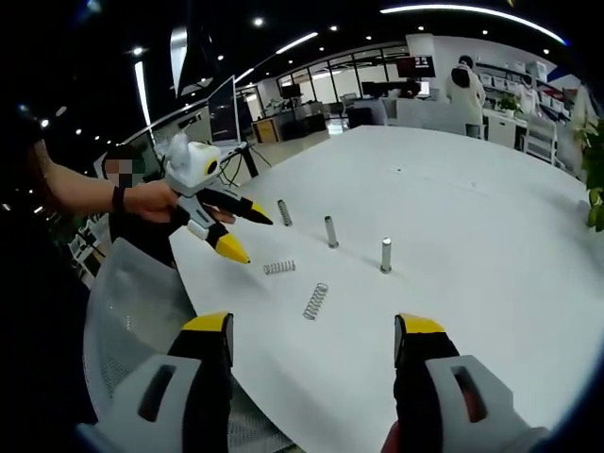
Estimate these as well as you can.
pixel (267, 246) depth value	383 mm
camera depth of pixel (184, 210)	231 mm
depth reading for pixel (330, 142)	887 mm
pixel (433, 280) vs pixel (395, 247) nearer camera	Pixel (433, 280)
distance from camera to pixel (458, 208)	331 mm
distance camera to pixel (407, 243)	303 mm
